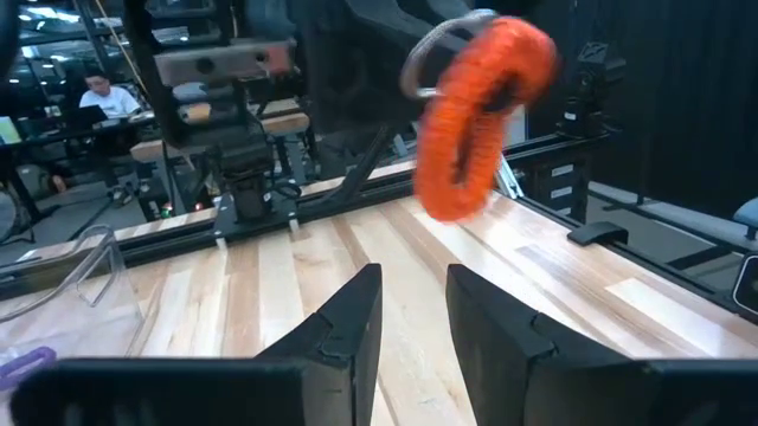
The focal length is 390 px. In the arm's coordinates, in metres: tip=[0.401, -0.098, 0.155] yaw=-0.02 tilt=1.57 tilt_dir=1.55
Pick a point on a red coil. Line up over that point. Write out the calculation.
Red coil: pixel (481, 118)
Spot straight below the gripper: below the picture
Error right in the picture ≈ 0.025 m
Error up in the picture ≈ 0.009 m
Picture right, in the arm's axes = (cos(yaw), sin(yaw)) = (cos(-0.02), sin(-0.02)) = (1.000, -0.020)
Picture up, in the arm's axes = (-sin(yaw), cos(yaw)) = (0.020, 1.000)
Move = error right × picture right + error up × picture up = 0.025 × (1.000, -0.020) + 0.009 × (0.020, 1.000) = (0.025, 0.008) m
Target = tip + move = (0.401, -0.098) + (0.025, 0.008) = (0.426, -0.090) m
Length of the move = √(0.025² + 0.008²) = 0.026 m
Lined up to begin with (within 0.02 m)? 0.026 ≥ 0.02, so no
